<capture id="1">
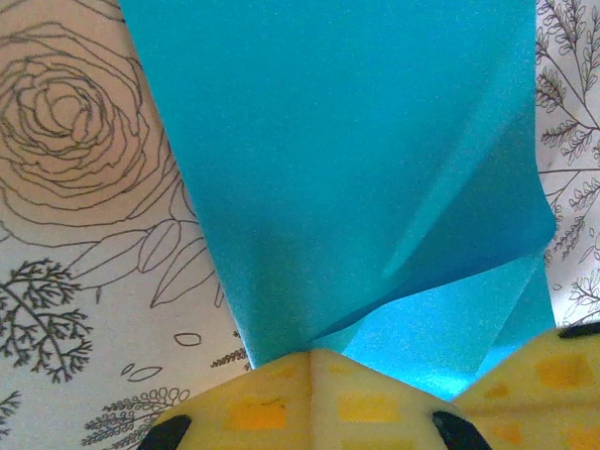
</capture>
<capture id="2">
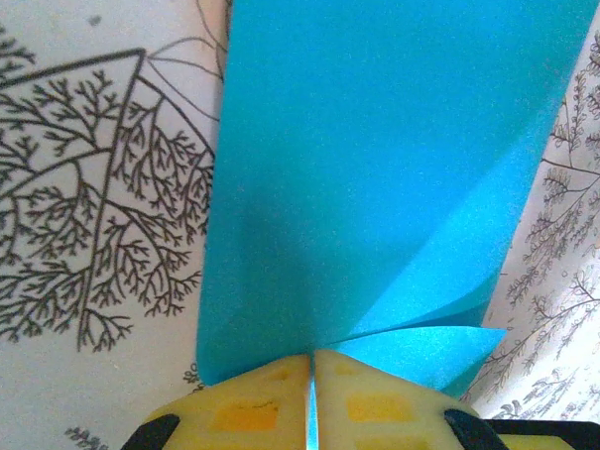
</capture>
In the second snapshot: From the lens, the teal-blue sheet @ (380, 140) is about 0.080 m away.
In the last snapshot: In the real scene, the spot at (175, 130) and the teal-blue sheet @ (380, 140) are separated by 0.041 m, point to point.
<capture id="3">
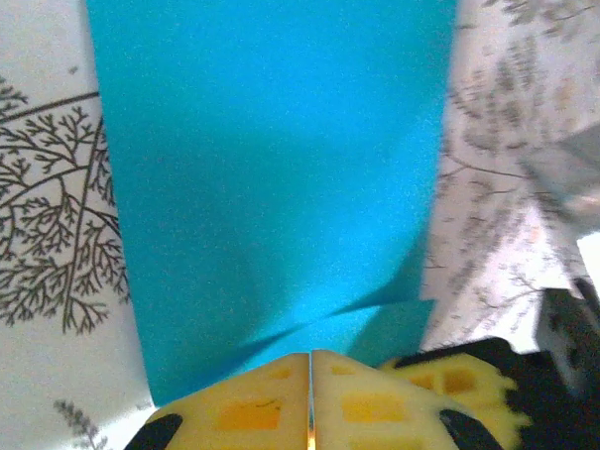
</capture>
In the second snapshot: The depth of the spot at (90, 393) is 0.067 m.
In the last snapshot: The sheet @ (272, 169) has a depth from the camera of 0.096 m.
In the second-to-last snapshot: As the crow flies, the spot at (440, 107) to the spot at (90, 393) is 0.090 m.
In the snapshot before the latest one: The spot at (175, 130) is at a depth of 0.061 m.
